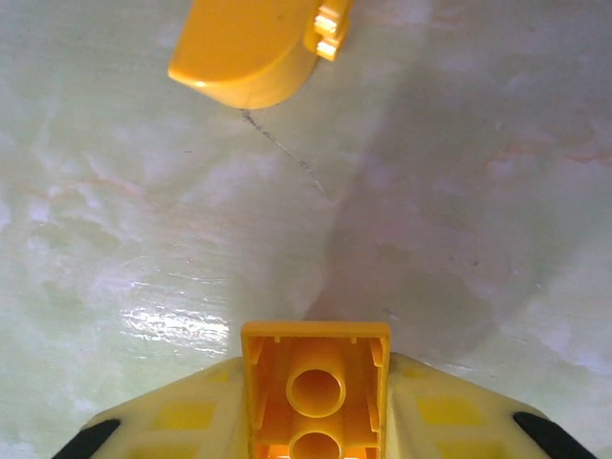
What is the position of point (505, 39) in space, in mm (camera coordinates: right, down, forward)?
(47, -46, 89)

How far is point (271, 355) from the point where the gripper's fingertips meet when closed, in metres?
0.01

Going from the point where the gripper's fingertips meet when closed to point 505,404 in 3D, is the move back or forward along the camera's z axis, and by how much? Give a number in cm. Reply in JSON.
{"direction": "back", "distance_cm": 2.8}

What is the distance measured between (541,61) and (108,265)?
0.412ft

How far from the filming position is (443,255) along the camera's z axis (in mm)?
100

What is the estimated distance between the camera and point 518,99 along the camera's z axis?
9.1 cm

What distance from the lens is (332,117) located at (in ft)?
0.31

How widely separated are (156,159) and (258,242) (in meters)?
0.04

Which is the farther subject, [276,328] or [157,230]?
[157,230]

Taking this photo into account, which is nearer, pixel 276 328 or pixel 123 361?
pixel 276 328

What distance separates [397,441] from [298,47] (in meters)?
0.07

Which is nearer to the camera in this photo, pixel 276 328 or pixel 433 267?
pixel 276 328

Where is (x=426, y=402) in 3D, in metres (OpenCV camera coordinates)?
(0.022, 0.032, 0.070)

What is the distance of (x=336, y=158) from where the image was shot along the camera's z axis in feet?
0.32

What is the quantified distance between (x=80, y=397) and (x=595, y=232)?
0.16 metres

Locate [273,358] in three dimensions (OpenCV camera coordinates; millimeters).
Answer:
(-8, 31, 89)

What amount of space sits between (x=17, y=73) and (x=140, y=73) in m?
0.03

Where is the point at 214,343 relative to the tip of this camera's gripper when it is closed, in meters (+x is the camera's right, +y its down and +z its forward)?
(-0.029, -0.003, 0.016)

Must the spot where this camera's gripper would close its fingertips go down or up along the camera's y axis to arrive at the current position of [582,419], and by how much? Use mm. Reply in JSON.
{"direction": "down", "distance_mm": 18}

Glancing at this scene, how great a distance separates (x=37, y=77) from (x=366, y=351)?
0.11 m

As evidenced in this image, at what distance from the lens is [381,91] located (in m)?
0.09

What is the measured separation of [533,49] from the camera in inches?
3.49

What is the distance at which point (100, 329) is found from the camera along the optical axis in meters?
0.11

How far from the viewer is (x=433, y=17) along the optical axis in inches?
3.49

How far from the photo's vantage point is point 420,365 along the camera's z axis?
83mm
